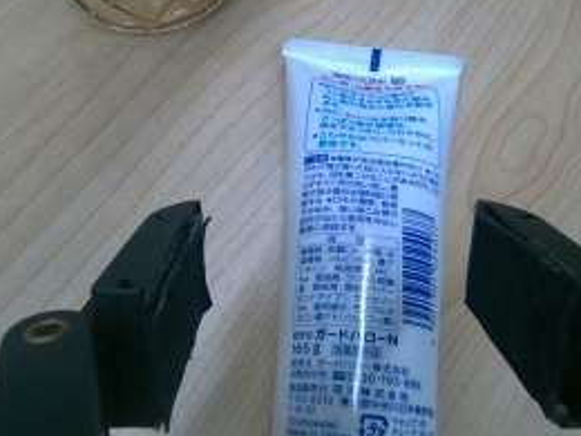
Depth order question: does the surface at x=7, y=81 come after the surface at x=374, y=195 going away from the camera?
Yep.
I want to know how far the surface at x=454, y=378 is from the camera. Use cm. Digits only.
14.7
Find the depth of the surface at x=110, y=320. Use cm. Digits only.
6.9
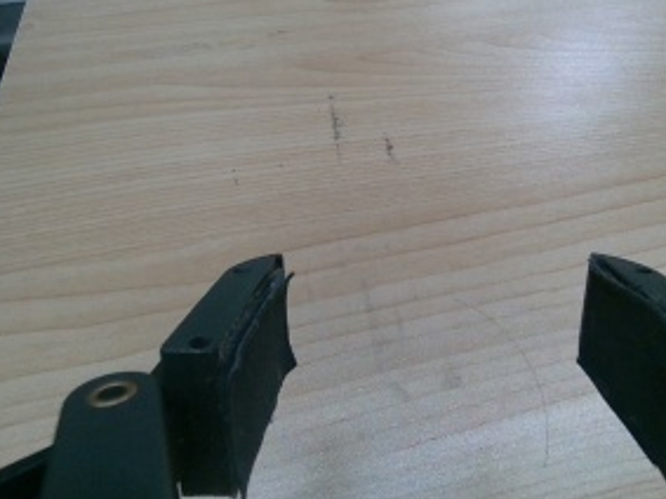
Depth order question: does the surface at x=542, y=22 come after the surface at x=535, y=375 going away from the camera?
Yep.
I want to know how far the surface at x=481, y=41 is from the camera. Use cm. Digits only.
25.1
Find the depth of the surface at x=481, y=135. Use cm. Digits only.
21.3
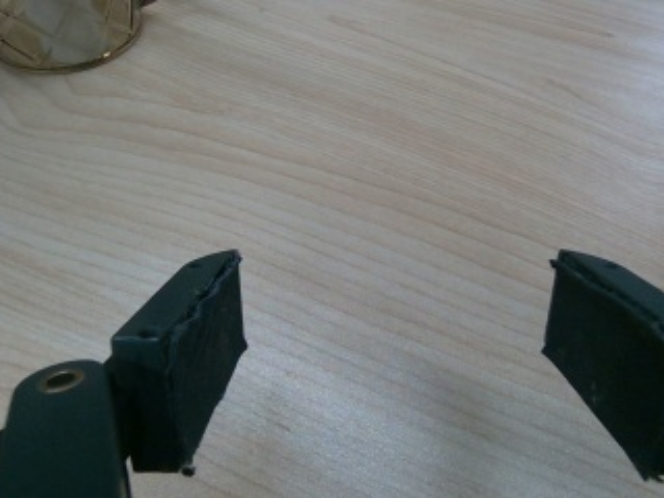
Depth order question: does the surface at x=181, y=40 come after the surface at x=588, y=131 going away from the camera?
Yep.
I want to know how far the surface at x=308, y=125 is from the camera. Use cm. Digits only.
19.1
Find the depth of the surface at x=121, y=264. Use cm. Digits only.
15.3
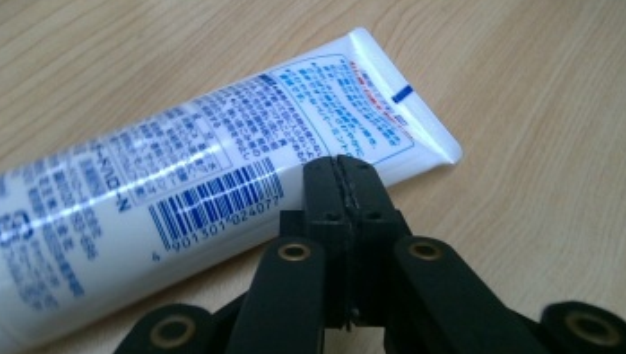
Depth order question: does the surface at x=458, y=8 come after the surface at x=506, y=169 going away from the camera?
Yep.
I want to know how far the surface at x=562, y=61 is from the camera. Use cm. Digits only.
16.6
Find the depth of the surface at x=547, y=234. Use cm. Digits only.
13.4
